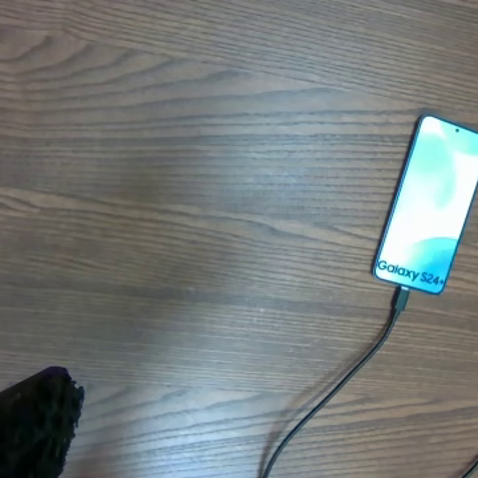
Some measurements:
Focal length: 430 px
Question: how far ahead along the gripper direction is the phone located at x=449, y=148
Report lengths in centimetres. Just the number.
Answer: 32.4

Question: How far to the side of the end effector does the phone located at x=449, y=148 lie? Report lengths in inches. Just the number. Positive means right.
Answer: 5.9

